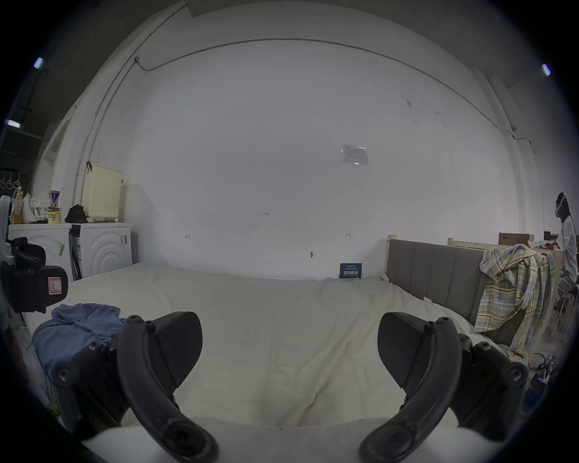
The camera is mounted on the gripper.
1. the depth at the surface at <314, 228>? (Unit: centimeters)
122.7cm
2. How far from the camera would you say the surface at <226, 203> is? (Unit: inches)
48.3in
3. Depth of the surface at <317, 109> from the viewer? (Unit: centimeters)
120.8cm
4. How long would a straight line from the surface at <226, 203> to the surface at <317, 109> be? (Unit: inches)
42.9in
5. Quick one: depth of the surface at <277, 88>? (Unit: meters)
1.202m
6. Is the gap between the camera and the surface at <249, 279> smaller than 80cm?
No
